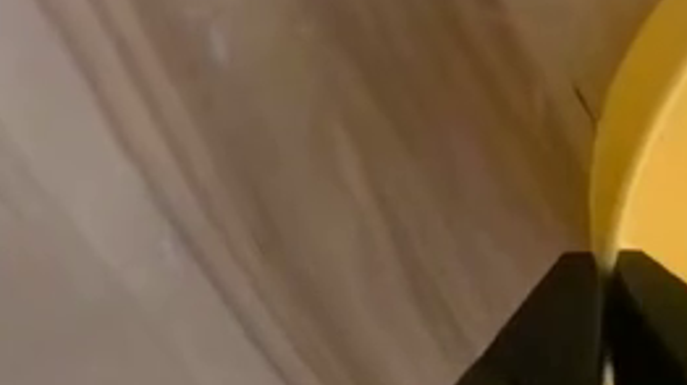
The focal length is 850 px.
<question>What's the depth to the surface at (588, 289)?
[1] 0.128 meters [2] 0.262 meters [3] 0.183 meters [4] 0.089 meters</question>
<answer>4</answer>
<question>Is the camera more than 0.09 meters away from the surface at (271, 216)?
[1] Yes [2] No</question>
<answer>1</answer>
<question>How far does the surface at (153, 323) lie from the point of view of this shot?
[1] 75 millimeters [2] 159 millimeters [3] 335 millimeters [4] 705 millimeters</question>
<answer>2</answer>
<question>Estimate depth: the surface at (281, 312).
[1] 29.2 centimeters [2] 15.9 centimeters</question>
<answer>2</answer>
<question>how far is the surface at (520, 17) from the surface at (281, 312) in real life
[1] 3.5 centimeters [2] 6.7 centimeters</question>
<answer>2</answer>
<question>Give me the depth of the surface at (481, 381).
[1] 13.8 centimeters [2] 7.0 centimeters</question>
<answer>2</answer>
